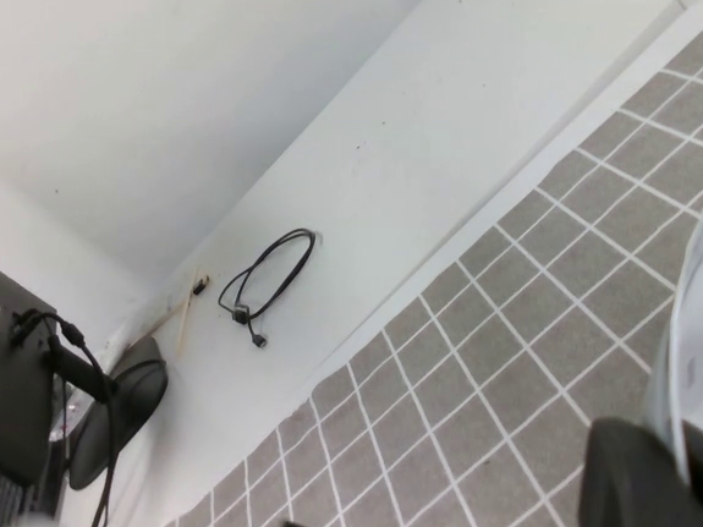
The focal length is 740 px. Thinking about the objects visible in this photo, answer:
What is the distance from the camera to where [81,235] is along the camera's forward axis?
145.5 centimetres

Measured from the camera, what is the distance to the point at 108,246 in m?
1.474

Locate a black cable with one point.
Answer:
[264, 272]

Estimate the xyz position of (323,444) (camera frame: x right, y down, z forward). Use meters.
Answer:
(-0.020, 0.131, 0.533)

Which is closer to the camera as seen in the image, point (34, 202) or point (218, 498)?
point (218, 498)

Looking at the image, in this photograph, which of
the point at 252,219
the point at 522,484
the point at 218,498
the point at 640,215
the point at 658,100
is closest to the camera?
the point at 522,484

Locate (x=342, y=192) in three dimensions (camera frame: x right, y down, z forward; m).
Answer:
(-0.010, -0.081, 0.847)

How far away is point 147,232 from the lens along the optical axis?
146.7cm

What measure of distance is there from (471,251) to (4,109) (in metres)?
1.055

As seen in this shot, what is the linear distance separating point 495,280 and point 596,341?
116 millimetres

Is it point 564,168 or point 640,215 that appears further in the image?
point 564,168

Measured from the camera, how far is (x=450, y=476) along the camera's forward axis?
16.40 inches

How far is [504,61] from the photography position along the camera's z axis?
0.754 metres

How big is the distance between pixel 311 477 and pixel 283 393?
0.420 feet

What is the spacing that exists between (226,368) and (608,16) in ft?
1.608

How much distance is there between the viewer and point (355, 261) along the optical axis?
0.705m

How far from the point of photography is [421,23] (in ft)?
3.449

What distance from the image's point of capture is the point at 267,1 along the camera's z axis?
1.259 m
